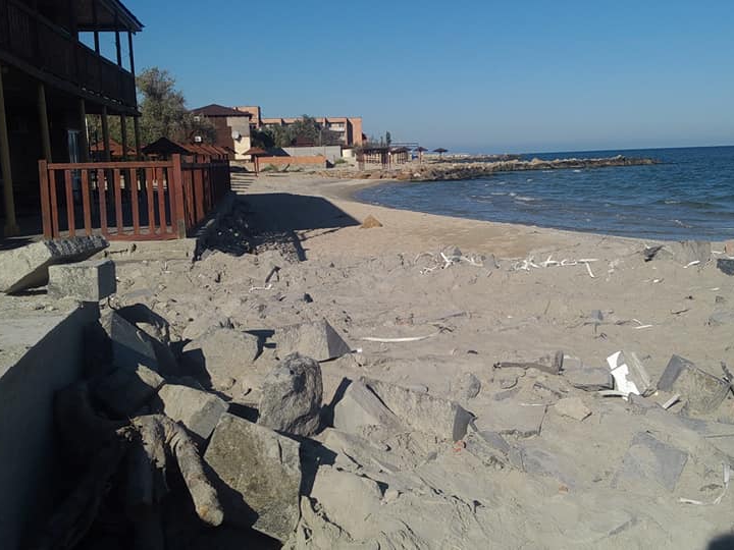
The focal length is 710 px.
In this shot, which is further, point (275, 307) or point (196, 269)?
point (196, 269)

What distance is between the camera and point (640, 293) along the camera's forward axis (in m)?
8.53

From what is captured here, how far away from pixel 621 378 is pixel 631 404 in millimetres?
416

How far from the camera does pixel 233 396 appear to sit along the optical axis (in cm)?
518

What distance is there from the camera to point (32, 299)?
16.5 ft

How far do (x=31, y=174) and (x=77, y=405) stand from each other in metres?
15.4

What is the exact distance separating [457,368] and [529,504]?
1.94 m

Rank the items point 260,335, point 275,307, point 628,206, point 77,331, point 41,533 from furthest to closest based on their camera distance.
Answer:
point 628,206
point 275,307
point 260,335
point 77,331
point 41,533

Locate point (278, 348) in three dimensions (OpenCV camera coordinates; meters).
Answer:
(-0.71, 0.60, 5.68)

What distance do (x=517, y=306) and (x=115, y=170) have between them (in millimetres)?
5670

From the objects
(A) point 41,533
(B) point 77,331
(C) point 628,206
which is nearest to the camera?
(A) point 41,533

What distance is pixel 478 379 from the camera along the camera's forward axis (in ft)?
18.3

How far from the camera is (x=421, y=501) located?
3849mm

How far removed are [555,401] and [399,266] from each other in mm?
5170

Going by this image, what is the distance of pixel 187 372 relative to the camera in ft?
17.9

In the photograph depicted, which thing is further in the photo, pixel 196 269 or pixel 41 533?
pixel 196 269

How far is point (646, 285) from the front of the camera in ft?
28.6

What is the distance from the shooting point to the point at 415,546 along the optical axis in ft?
11.6

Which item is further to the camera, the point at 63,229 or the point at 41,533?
the point at 63,229

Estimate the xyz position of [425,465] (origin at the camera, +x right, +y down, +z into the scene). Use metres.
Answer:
(0.36, 1.18, 4.35)

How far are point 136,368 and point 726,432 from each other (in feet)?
12.9

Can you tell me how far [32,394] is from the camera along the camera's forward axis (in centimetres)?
360

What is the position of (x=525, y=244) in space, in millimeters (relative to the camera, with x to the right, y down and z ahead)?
(3691, -699, 16459)
